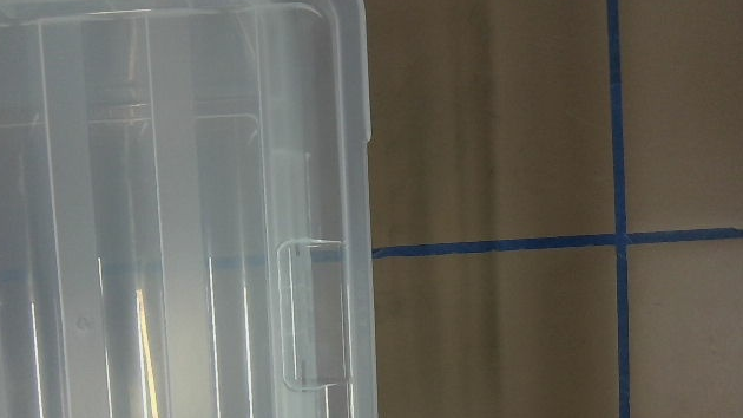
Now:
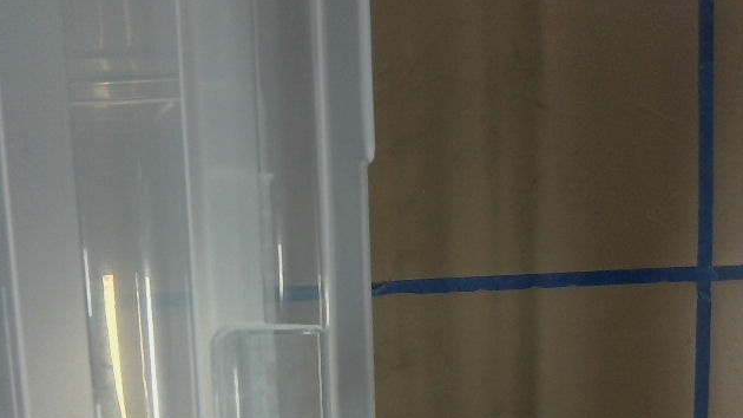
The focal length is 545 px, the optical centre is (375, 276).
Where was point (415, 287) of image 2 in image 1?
[404, 252]
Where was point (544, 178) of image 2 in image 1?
[498, 170]
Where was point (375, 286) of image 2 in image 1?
[374, 250]
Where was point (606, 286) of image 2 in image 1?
[547, 249]
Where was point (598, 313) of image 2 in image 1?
[542, 270]
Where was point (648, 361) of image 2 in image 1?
[581, 306]
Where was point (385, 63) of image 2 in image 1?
[379, 87]
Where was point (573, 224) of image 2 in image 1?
[521, 203]
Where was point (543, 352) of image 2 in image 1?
[501, 300]
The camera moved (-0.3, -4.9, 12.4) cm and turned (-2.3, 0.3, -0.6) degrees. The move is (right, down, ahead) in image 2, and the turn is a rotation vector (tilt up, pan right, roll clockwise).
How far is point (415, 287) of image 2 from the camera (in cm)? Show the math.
In image 1: (404, 252)
Lens distortion: small
Corrected for the turn = (404, 252) rotated by (2.3, -0.3, 0.6) degrees = (402, 230)
Parallax in y = 230 - 287 = -57 px
Pixels from centre = 230 - 276 = -46 px
Depth = (focal length × move down - pixels from centre × move ahead) / parallax = (545 × (-4.9) - (-46) × 12.4) / (-57) = (-2670.5 - (-570.4)) / (-57) = -2100.1 / (-57) = 36.8 cm
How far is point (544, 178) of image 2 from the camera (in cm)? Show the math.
In image 1: (498, 170)
Lens distortion: small
Corrected for the turn = (498, 170) rotated by (2.3, -0.3, 0.6) degrees = (497, 149)
Parallax in x = 497 - 544 = -47 px
Pixels from centre = 497 - 375 = 122 px
Depth = (focal length × move right - pixels from centre × move ahead) / parallax = (545 × (-0.3) - 122 × 12.4) / (-47) = (-163.5 - 1512.8) / (-47) = -1676.3 / (-47) = 35.7 cm
